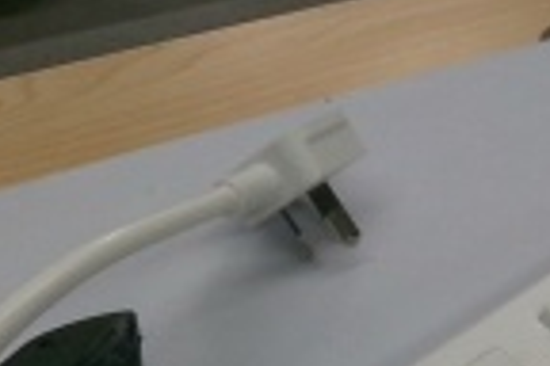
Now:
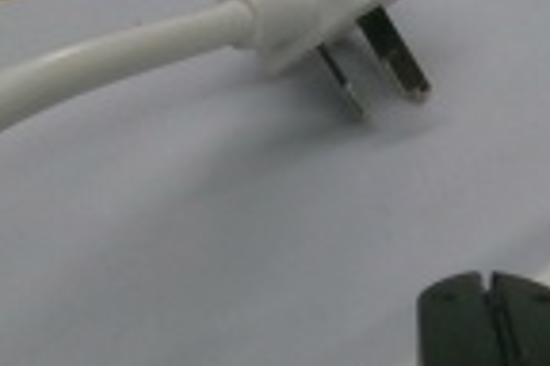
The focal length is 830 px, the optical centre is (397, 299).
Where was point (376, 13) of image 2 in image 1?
[320, 186]
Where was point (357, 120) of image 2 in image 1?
[308, 259]
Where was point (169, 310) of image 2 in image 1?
out of view
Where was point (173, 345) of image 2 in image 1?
out of view
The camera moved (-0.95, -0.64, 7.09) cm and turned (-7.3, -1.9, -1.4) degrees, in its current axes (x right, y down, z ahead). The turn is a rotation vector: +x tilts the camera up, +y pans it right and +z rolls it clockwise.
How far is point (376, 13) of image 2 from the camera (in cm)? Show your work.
Match in image 1: (320, 186)
Lens distortion: small
Without the rotation = (320, 186) rotated by (7.3, 1.9, 1.4) degrees = (350, 75)
Shift in y = 75 − 13 = 62 px
Pixels from centre = 75 − 299 = -224 px
Depth = (focal length × move down − pixels from centre × move ahead) / shift = (830 × (-0.64) − (-224) × 7.09) / 62 = (-531.2 − (-1588.16)) / 62 = 1056.96 / 62 = 17.0 cm
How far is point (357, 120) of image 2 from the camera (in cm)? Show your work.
Match in image 1: (308, 259)
Lens distortion: small
Without the rotation = (308, 259) rotated by (7.3, 1.9, 1.4) degrees = (337, 150)
Shift in y = 150 − 120 = 30 px
Pixels from centre = 150 − 299 = -149 px
Depth = (focal length × move down − pixels from centre × move ahead) / shift = (830 × (-0.64) − (-149) × 7.09) / 30 = (-531.2 − (-1056.41)) / 30 = 525.21 / 30 = 17.5 cm
